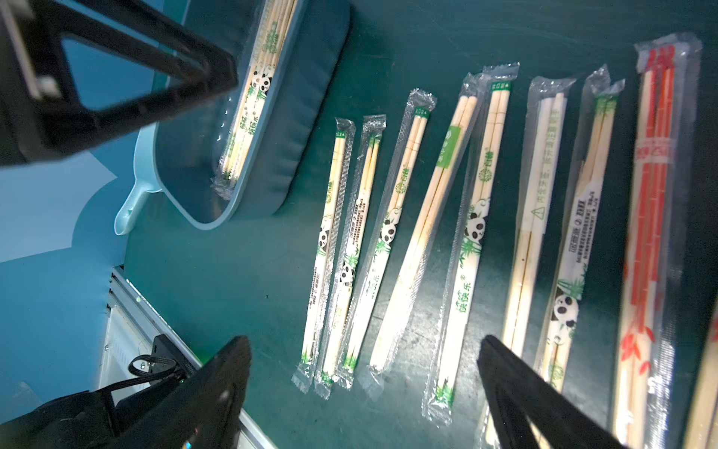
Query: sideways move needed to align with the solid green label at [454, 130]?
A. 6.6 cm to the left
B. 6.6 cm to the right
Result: B
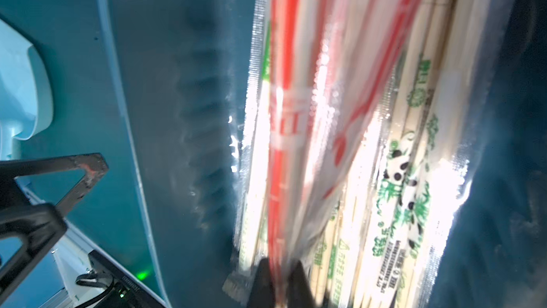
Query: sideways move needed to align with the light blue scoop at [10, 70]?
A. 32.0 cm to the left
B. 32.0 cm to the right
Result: A
